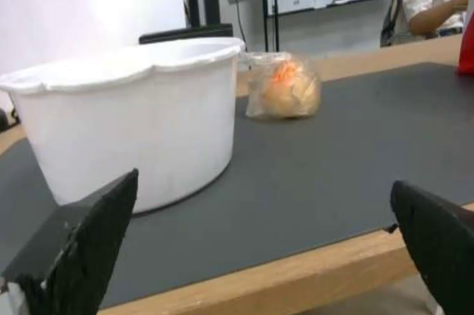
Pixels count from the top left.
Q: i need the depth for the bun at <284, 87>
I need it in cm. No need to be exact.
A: 42
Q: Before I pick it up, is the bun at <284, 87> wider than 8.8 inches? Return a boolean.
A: False
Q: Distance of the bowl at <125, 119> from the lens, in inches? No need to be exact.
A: 9
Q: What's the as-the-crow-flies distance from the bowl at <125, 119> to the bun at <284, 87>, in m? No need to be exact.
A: 0.25
